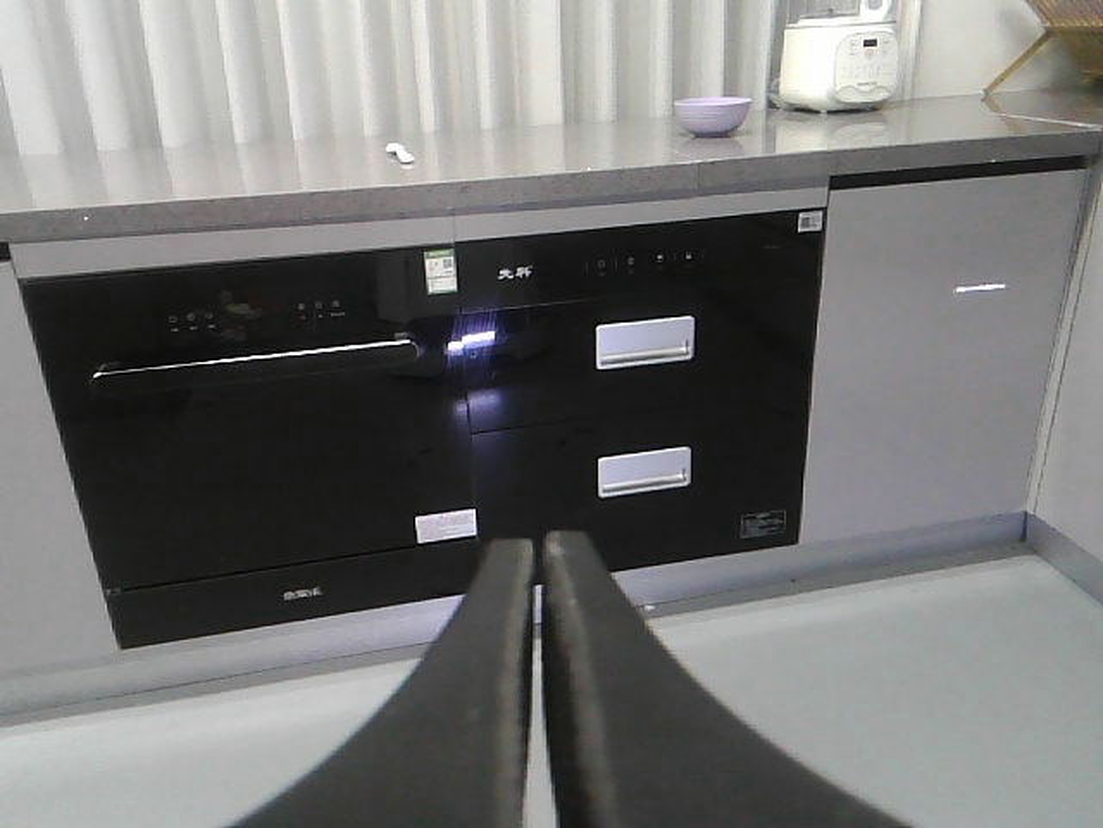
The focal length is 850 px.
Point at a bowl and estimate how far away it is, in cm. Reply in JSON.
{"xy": [714, 118], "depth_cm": 144.6}
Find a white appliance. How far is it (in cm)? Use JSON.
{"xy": [836, 59], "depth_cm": 165.8}
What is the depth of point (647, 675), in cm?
8.2
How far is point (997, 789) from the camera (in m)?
1.19
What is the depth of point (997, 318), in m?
1.46
